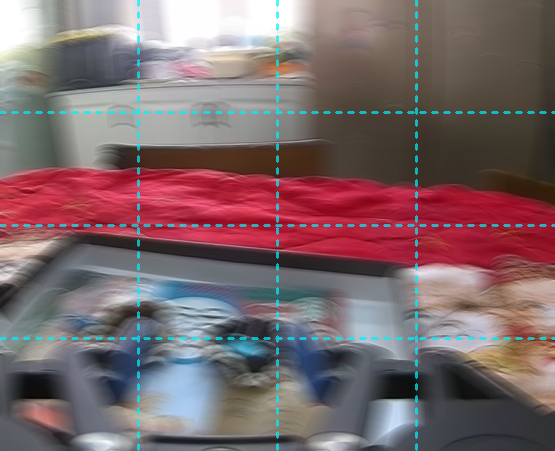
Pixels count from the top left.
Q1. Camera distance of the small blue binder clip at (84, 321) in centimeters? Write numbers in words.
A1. twenty-nine centimetres

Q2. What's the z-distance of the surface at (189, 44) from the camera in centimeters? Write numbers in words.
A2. two hundred five centimetres

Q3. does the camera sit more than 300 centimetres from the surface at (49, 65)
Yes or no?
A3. no

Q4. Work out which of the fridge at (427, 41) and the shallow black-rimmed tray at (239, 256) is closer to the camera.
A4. the shallow black-rimmed tray

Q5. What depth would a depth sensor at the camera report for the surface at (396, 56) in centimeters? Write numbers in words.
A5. one hundred twenty-three centimetres

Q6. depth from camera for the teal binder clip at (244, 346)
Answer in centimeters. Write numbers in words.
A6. twenty-seven centimetres

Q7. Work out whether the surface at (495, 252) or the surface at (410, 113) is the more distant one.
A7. the surface at (410, 113)

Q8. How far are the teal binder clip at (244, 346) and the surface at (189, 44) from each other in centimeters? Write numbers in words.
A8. two hundred fourteen centimetres

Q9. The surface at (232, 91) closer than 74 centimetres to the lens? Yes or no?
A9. no

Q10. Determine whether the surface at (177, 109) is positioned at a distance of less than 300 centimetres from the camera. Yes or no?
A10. yes

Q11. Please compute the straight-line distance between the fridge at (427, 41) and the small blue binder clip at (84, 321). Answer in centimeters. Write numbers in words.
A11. one hundred thirty-one centimetres

